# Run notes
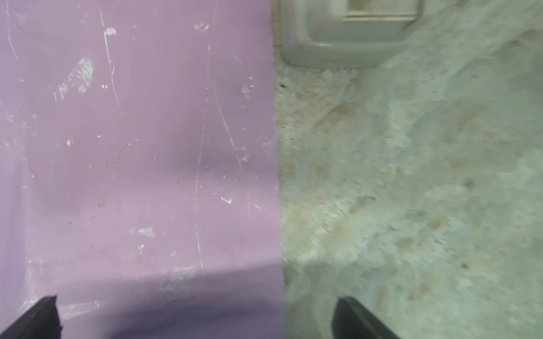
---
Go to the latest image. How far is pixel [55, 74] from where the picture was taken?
roughly 131 mm
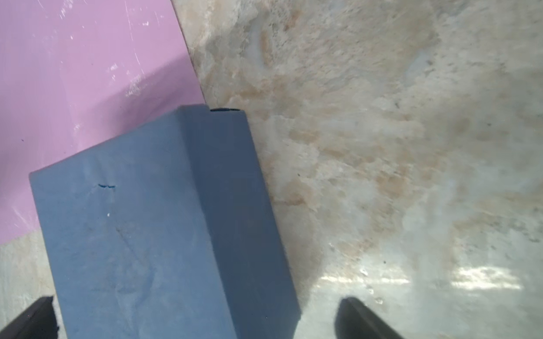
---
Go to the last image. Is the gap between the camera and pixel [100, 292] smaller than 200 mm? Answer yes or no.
yes
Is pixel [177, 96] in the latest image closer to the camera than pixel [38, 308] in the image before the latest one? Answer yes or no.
no
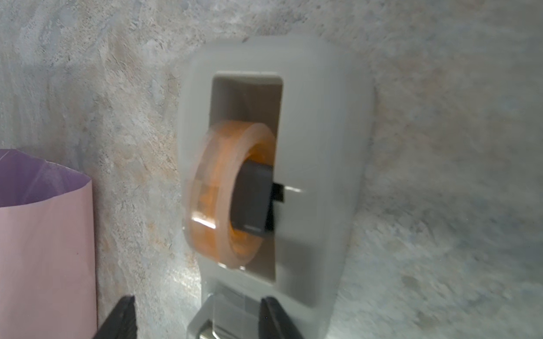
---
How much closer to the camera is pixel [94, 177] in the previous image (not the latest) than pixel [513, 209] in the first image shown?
38 mm
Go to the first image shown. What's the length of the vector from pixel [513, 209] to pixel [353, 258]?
roughly 79 mm
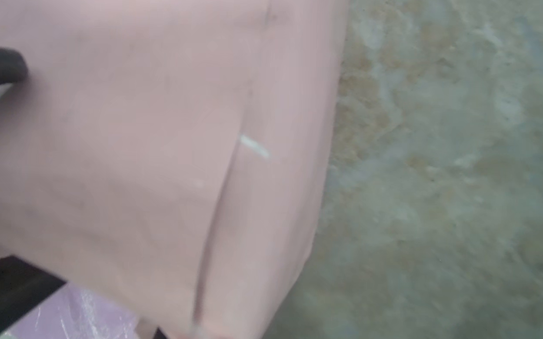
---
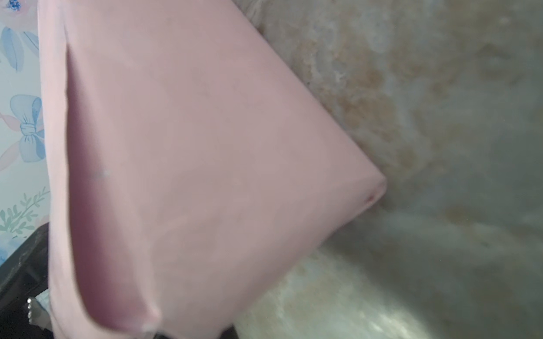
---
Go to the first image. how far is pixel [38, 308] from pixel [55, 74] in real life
roughly 112 mm
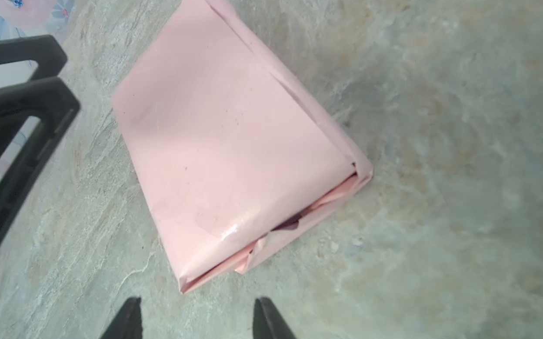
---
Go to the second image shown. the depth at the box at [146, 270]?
roughly 138 mm
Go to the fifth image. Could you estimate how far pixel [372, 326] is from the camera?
roughly 108 mm
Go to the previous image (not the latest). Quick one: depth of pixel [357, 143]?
roughly 103 mm
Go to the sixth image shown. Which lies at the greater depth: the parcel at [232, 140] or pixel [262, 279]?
pixel [262, 279]
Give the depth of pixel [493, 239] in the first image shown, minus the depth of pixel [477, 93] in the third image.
67 mm
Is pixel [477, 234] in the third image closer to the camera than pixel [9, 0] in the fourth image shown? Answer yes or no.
no
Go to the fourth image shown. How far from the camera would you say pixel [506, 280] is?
roughly 110 mm
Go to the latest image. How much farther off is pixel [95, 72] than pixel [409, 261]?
roughly 216 mm
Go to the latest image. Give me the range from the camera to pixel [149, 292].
roughly 301 mm
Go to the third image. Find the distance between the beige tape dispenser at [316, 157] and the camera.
roughly 83 mm
